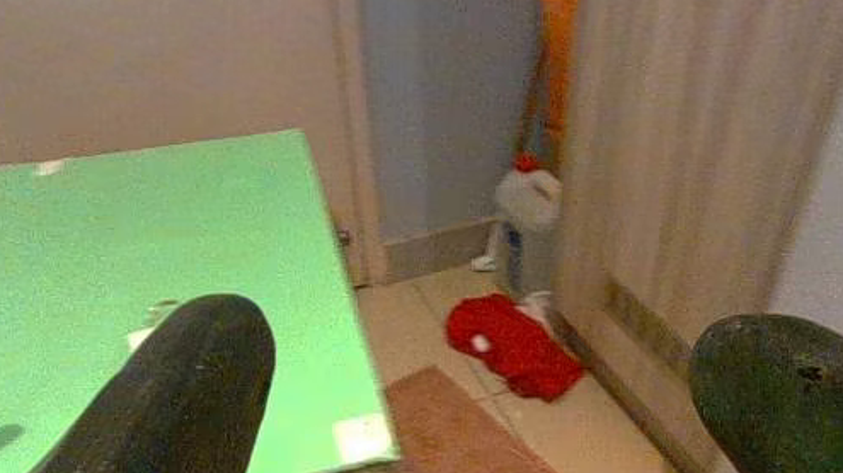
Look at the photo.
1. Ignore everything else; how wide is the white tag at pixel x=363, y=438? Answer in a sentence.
It's about 2.6 centimeters across.
